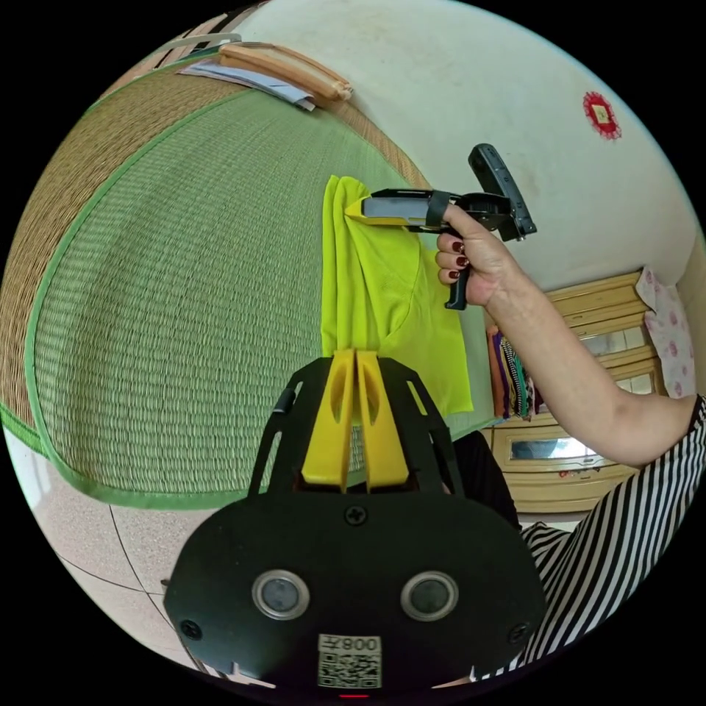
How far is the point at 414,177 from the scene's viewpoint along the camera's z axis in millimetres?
773

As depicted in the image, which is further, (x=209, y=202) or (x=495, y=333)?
(x=495, y=333)

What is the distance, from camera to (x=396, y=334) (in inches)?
12.88

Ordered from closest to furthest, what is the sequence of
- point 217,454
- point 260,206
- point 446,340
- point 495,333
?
point 217,454 → point 260,206 → point 446,340 → point 495,333

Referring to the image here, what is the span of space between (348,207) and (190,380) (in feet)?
1.211

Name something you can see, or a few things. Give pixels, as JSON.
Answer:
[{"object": "cabinet", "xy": [581, 456]}, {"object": "floor", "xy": [89, 537]}]

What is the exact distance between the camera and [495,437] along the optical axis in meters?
2.001

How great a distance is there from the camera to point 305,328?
0.861ft

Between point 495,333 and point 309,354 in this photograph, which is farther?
point 495,333

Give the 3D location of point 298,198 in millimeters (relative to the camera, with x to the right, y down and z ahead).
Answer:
(-101, -276, 286)

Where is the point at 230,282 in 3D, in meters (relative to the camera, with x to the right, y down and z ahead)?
(-0.142, -0.085, 0.197)

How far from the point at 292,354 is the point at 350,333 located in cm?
8.5

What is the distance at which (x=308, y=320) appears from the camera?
26.8 centimetres

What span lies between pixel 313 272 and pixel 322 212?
0.470 ft

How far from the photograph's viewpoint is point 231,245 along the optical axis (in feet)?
0.655

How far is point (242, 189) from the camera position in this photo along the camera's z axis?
21.0 centimetres

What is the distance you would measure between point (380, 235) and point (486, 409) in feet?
3.258

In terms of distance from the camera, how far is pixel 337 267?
0.982 feet
